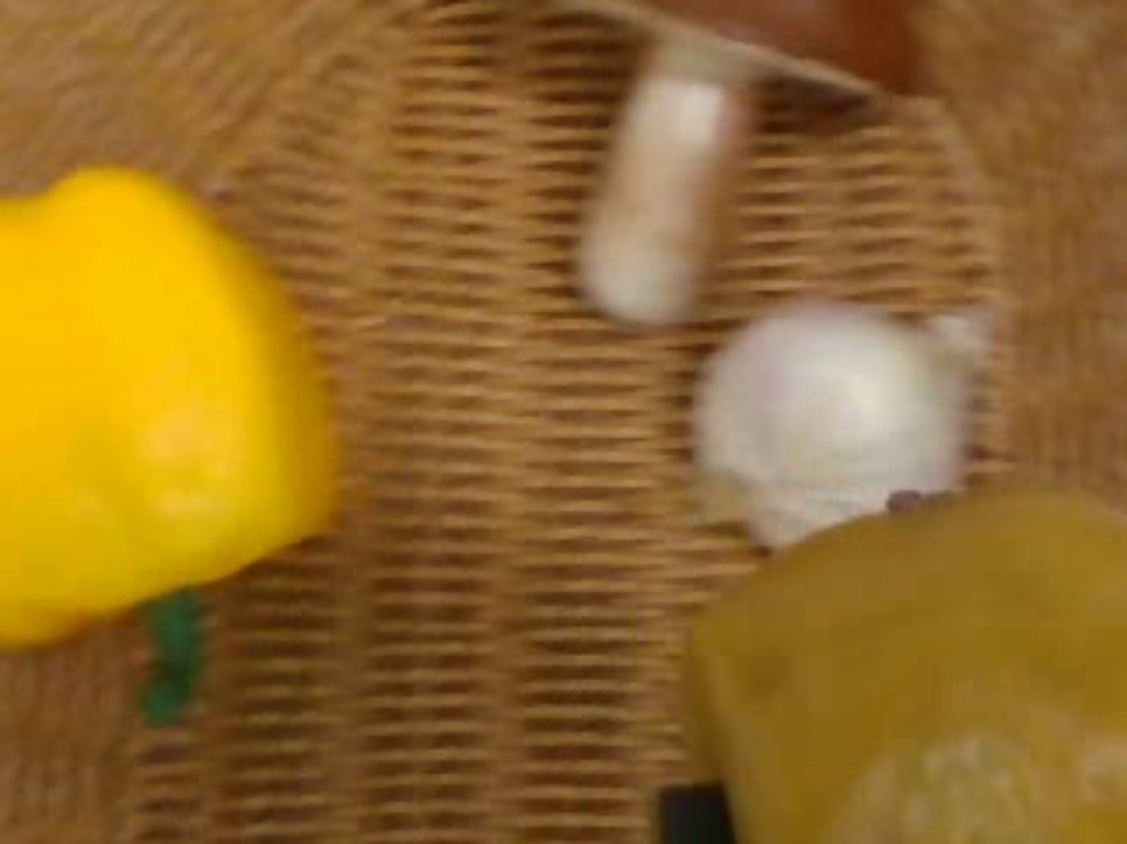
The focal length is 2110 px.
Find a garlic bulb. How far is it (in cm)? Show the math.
Location: (834, 400)
Endpoints: (696, 414), (964, 444)
Size in pixels = sqrt((964 - 696)**2 + (444 - 414)**2) = 270 px
True size ~ 4.7 cm
Distance = focal length * true size / size in pixels = 2110 * 4.7 / 270 = 36.7 cm
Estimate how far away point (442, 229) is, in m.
0.42
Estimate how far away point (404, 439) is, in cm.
41.7
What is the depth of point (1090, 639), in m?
0.18
